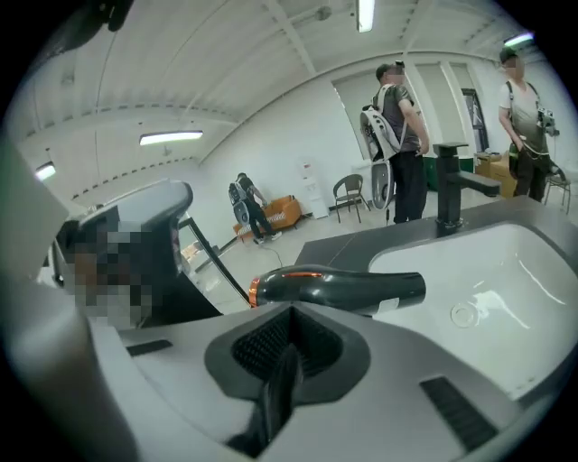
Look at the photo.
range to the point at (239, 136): 285 cm
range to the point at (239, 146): 298 cm
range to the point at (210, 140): 298 cm
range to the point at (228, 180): 356 cm
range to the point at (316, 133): 238 cm
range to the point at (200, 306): 51 cm
